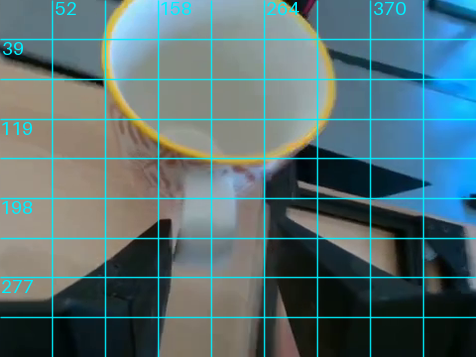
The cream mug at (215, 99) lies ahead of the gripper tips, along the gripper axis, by 6.3 centimetres.
